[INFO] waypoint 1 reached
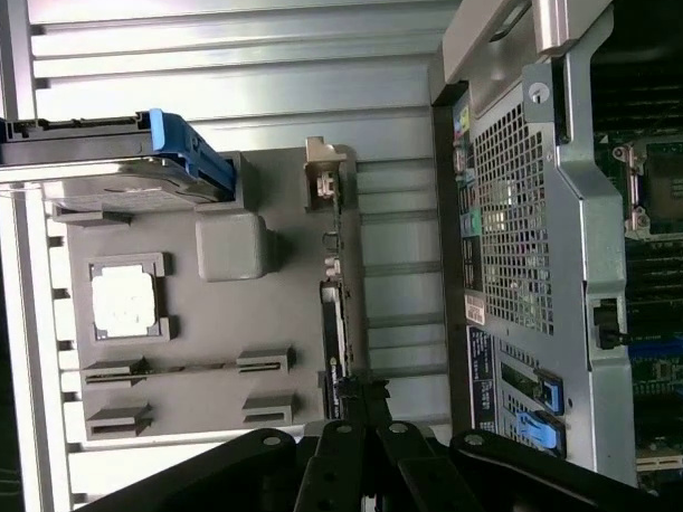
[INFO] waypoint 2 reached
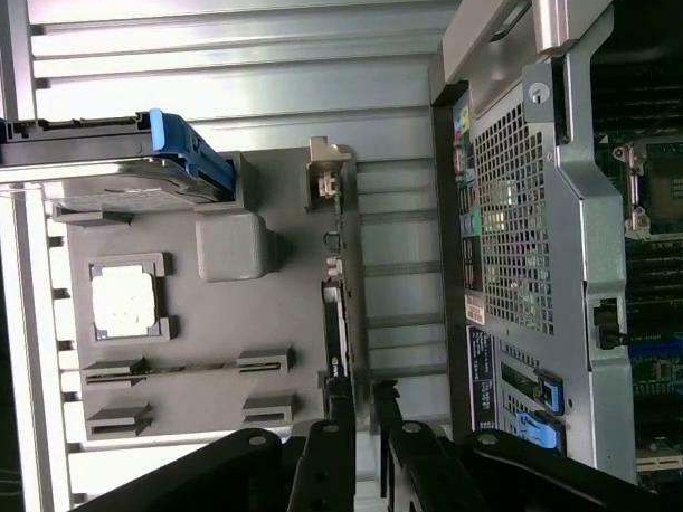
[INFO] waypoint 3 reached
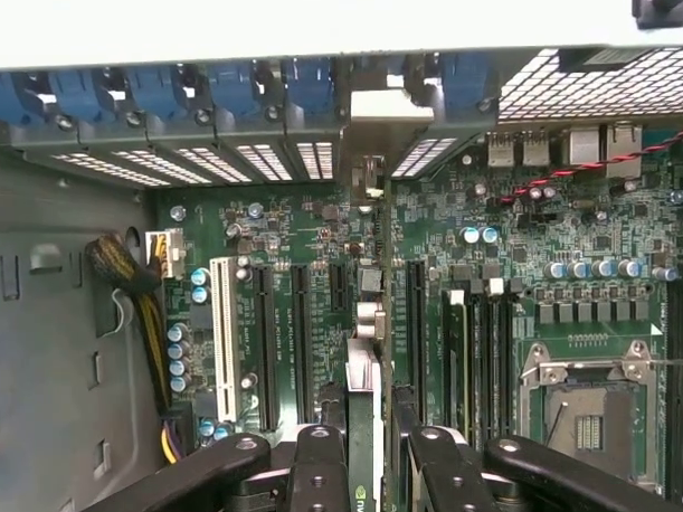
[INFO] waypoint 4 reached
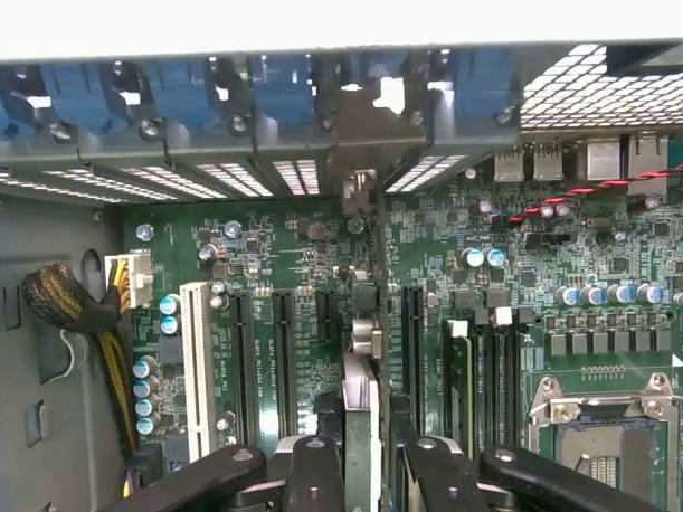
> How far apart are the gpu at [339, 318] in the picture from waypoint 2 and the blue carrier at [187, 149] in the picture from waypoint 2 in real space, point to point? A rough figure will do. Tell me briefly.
approx 5 inches
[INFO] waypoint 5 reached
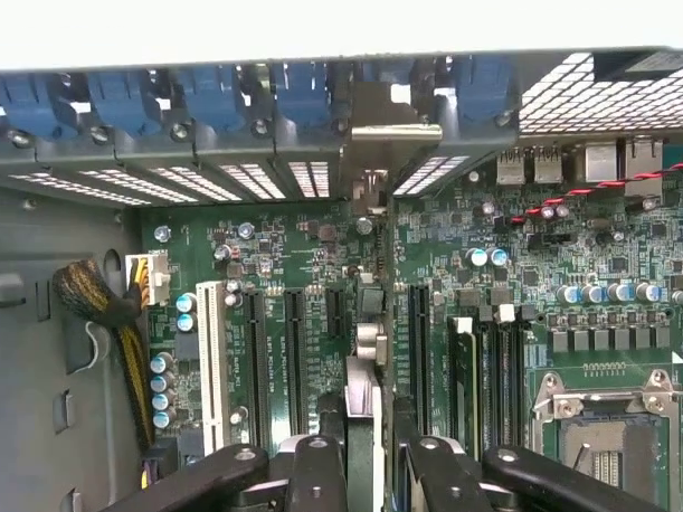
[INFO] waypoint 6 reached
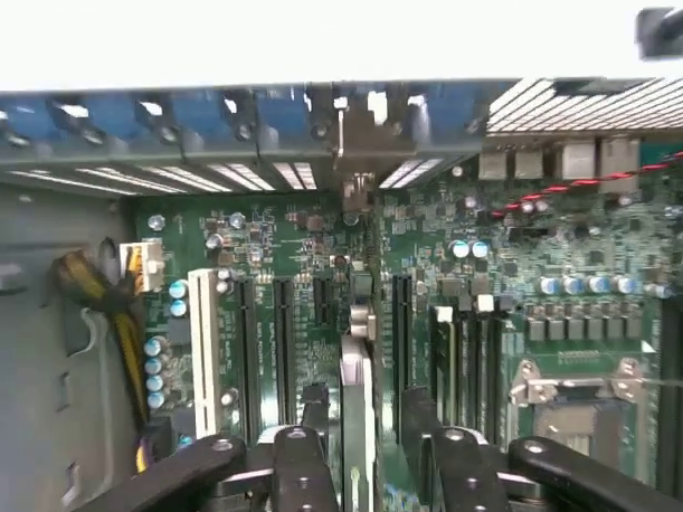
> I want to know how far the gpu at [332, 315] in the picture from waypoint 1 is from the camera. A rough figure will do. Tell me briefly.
Roughly 10 inches from the viewpoint.
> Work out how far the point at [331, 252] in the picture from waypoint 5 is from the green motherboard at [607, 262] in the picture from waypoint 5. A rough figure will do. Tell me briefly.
approx 6 inches
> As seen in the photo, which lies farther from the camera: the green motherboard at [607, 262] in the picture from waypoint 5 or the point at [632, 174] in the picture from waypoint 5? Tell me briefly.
The green motherboard at [607, 262] in the picture from waypoint 5 is farther.
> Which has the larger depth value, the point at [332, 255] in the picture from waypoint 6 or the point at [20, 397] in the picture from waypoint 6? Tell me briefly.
Farther: the point at [332, 255] in the picture from waypoint 6
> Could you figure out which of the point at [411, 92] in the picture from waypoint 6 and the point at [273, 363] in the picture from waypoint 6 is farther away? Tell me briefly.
The point at [273, 363] in the picture from waypoint 6 is deeper.
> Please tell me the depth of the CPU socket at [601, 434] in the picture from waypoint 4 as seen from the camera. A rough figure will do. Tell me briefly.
It's roughly 8 inches from the lens.
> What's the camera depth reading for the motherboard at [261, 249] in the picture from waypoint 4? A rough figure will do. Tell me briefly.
I'd estimate 8 inches.
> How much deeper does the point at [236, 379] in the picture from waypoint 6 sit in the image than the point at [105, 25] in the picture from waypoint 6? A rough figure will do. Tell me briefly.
I'd say 6 inches.
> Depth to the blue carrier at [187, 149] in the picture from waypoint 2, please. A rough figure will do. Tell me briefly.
About 7 inches from the camera.
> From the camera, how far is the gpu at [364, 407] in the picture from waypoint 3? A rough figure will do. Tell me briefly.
It's roughly 5 inches from the lens.
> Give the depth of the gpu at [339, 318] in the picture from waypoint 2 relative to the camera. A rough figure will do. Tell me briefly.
Somewhere near 10 inches.
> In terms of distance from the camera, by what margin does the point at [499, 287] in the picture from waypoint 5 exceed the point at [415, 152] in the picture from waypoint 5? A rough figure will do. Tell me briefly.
4 inches farther.
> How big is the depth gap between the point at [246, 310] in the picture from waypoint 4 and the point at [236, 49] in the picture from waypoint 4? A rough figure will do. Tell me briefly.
6 inches behind.
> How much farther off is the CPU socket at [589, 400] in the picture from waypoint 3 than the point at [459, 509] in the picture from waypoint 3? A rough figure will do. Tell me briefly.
It's 7 inches farther away.
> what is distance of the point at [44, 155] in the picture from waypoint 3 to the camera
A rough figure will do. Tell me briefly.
Roughly 5 inches.
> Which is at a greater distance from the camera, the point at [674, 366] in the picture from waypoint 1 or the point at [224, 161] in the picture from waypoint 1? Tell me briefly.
The farther one is the point at [674, 366] in the picture from waypoint 1.
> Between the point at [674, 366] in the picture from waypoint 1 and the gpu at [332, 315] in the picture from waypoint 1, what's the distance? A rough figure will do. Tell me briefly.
11 inches or so.
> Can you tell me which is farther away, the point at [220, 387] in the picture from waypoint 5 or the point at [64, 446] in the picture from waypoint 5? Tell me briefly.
The point at [220, 387] in the picture from waypoint 5, it's more distant.
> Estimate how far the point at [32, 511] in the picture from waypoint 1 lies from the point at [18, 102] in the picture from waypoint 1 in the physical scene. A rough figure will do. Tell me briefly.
approx 12 inches
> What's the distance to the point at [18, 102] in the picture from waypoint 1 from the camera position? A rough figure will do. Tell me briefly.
The depth is 13 inches.
